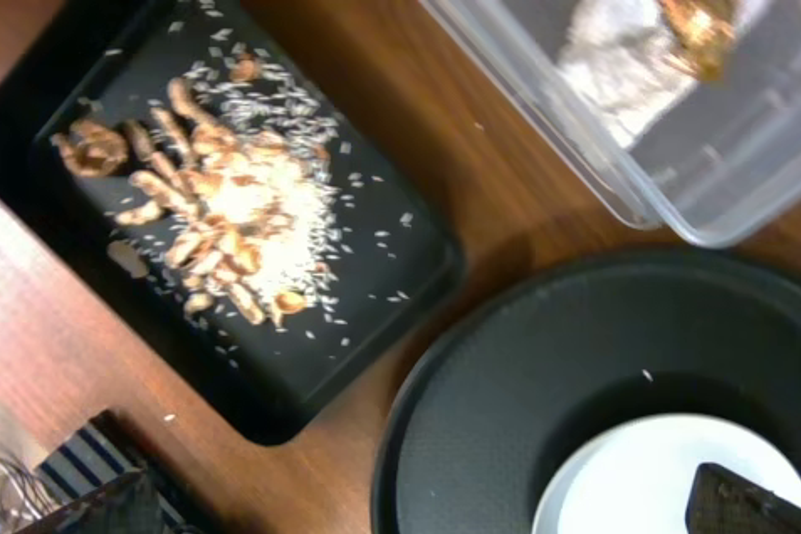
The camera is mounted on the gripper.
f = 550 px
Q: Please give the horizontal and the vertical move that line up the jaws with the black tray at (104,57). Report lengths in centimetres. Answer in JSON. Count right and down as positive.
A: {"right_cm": -20.7, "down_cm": -6.2}
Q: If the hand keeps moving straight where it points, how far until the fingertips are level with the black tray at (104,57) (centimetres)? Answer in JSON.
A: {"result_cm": 30.8}
